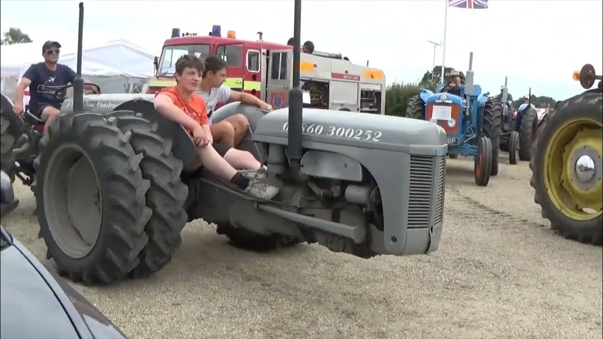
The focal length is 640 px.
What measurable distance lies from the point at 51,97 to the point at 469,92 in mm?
2077

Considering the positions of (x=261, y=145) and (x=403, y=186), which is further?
(x=261, y=145)

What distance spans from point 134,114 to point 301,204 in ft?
3.48

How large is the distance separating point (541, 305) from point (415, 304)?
69 cm

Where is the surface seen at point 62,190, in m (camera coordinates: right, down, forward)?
(-1.32, 0.12, 3.51)

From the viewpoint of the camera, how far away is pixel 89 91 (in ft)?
17.0

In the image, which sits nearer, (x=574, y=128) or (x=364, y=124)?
(x=574, y=128)

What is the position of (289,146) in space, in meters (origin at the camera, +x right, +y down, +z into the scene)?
(-0.06, -0.11, 3.08)

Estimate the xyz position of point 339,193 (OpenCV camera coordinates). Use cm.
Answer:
(18, 11, 301)

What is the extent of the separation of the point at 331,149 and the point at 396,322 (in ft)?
2.81

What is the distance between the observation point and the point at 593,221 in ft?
2.42

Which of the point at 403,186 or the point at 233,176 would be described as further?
the point at 233,176

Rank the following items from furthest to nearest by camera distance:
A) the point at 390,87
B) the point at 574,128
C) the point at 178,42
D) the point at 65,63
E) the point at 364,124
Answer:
the point at 178,42 → the point at 390,87 → the point at 364,124 → the point at 65,63 → the point at 574,128

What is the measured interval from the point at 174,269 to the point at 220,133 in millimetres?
827

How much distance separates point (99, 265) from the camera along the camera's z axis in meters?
3.19

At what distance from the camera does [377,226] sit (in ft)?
9.55

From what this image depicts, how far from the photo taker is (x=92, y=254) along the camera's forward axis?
3.24 meters

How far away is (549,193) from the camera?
4.60ft

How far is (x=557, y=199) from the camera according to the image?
52.6 inches

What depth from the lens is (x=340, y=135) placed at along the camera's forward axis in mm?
2945

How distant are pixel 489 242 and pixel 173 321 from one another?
1964 millimetres

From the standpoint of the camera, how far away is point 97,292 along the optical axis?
3.20 metres

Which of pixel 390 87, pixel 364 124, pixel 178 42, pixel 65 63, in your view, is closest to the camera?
pixel 65 63
